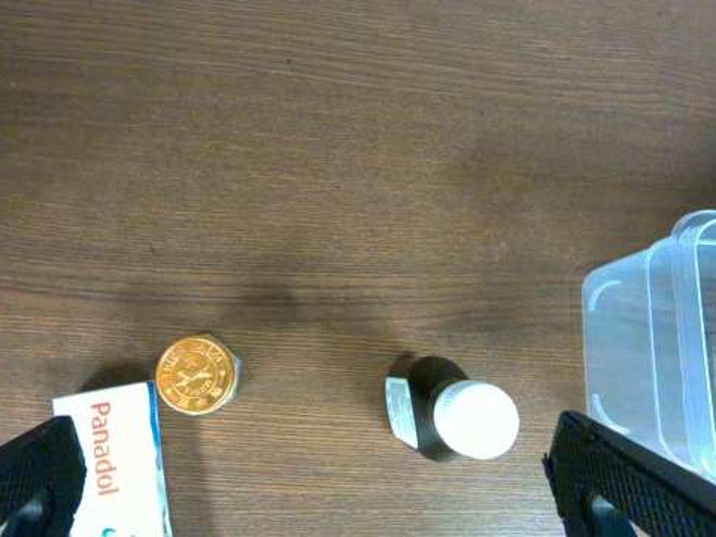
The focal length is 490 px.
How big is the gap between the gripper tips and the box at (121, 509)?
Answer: The gap is 20.5 centimetres.
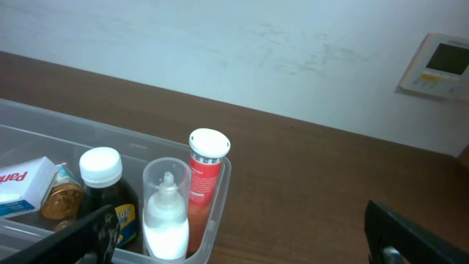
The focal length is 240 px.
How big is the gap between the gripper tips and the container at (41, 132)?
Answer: The gap is 28.5 centimetres.
